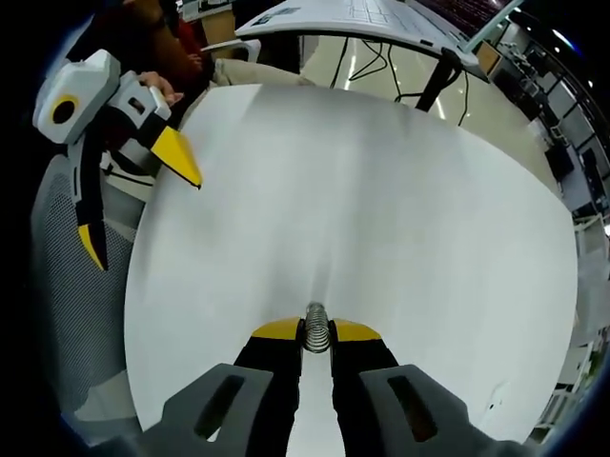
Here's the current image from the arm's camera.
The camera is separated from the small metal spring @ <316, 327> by 10.7 cm.
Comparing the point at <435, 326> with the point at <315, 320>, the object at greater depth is the point at <435, 326>.
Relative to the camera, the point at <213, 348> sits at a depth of 16.7 cm.
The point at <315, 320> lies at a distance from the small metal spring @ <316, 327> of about 0.9 cm.
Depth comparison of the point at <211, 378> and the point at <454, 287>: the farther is the point at <454, 287>.
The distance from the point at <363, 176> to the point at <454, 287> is 17.0 cm.
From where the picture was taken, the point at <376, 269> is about 19.3 cm away.
